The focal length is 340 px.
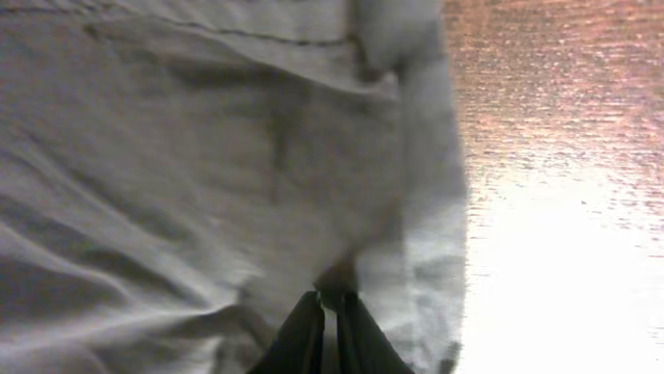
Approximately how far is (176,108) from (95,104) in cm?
2.7

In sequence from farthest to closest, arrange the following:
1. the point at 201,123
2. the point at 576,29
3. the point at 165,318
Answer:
1. the point at 165,318
2. the point at 201,123
3. the point at 576,29

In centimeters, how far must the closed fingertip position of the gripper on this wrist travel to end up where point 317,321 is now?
1.8

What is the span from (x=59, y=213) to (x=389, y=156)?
11.5 cm

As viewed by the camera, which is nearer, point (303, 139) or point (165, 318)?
point (303, 139)

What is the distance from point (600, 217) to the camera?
0.302ft

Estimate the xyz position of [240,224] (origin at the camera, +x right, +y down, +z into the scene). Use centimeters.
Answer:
(-2.8, 1.3, 10.8)

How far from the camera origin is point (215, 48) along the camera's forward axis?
0.304 feet

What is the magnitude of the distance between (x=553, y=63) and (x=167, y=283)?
13.4cm

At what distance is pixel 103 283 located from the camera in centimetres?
12.3

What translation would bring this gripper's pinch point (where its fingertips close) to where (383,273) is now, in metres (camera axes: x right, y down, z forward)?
(0.017, -0.007, 0.011)

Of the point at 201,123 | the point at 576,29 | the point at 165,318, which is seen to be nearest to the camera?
the point at 576,29

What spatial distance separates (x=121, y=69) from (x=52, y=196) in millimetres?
53

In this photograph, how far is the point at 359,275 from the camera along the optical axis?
0.107 meters

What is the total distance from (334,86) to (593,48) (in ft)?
0.202

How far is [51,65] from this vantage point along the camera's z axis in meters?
0.101

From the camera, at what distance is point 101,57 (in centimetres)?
9.9

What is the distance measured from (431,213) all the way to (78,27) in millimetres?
116

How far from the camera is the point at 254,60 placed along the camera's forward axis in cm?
9.2

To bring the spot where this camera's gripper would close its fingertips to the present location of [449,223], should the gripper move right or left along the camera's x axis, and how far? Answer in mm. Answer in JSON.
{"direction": "right", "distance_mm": 36}

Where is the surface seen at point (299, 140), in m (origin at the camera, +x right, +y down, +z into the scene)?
(-0.009, -0.013, 0.097)

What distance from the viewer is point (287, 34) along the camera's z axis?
88mm

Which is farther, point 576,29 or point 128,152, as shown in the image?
point 128,152

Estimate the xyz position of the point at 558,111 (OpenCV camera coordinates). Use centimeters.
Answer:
(5.8, -1.9, 8.4)

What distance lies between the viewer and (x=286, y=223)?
0.106m

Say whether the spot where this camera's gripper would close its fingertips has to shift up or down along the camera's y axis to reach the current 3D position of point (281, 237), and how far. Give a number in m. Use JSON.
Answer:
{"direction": "up", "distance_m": 0.018}
